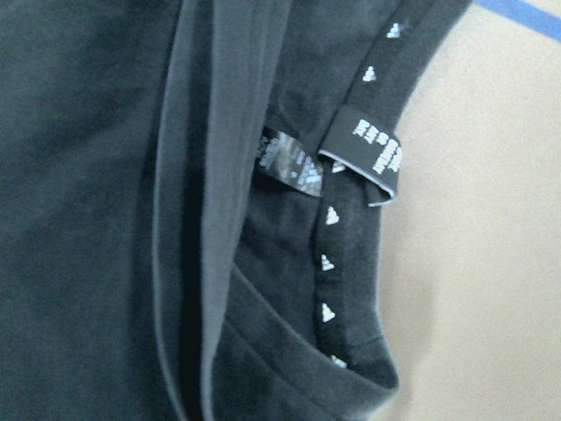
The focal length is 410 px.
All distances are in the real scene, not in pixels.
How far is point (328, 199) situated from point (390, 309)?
53 millimetres

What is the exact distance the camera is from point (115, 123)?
5.27 inches

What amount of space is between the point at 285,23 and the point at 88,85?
0.071 meters

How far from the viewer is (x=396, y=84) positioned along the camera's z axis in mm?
159

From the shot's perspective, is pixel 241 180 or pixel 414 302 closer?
pixel 241 180

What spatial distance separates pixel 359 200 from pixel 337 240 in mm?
17

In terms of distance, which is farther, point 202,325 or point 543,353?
point 543,353

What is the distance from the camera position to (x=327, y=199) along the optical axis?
5.91 inches

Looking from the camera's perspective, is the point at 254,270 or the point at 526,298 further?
the point at 526,298

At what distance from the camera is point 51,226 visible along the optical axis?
128 millimetres

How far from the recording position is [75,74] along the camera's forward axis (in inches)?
5.04

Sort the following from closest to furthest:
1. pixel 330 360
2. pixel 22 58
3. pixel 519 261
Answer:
1. pixel 22 58
2. pixel 330 360
3. pixel 519 261

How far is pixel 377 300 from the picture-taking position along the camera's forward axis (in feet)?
0.512

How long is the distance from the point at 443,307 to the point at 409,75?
95 millimetres

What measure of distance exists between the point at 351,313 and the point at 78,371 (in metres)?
0.096

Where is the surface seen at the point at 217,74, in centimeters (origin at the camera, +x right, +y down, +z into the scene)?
(-2.1, -4.4, 13.2)

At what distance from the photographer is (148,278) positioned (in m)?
0.138

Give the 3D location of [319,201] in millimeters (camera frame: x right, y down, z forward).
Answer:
(14, -3, 150)

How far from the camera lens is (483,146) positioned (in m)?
0.170

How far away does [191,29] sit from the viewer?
13.5 centimetres

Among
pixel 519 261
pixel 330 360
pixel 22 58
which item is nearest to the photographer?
pixel 22 58

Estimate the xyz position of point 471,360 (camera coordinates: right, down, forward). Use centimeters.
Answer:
(7.9, 6.3, 16.9)

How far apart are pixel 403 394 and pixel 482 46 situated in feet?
0.485
